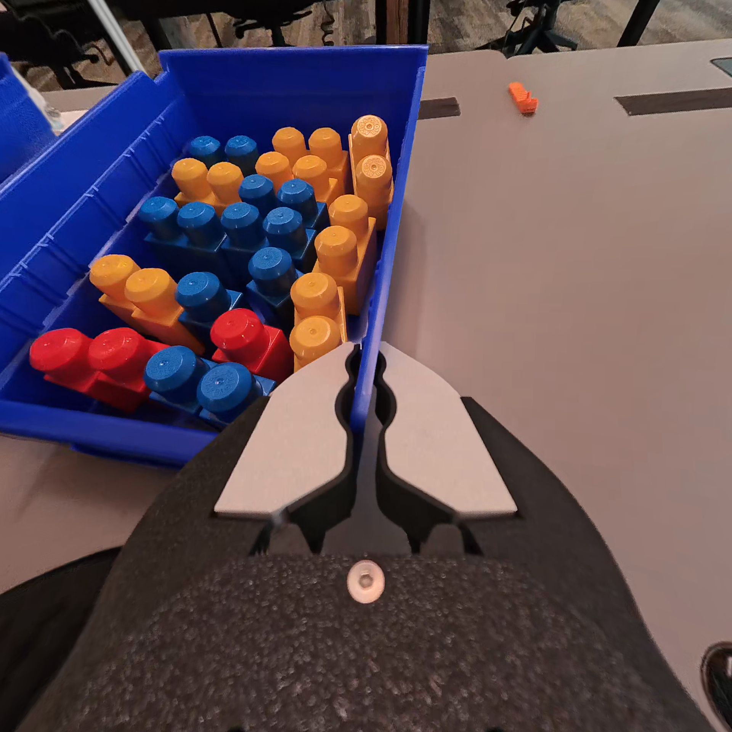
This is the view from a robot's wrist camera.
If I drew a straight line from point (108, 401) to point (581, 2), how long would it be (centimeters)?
414.7
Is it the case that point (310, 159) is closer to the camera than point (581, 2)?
yes
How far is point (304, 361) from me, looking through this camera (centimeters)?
15.7
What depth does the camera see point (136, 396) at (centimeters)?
19.5
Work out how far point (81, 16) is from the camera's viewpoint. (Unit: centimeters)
139.2
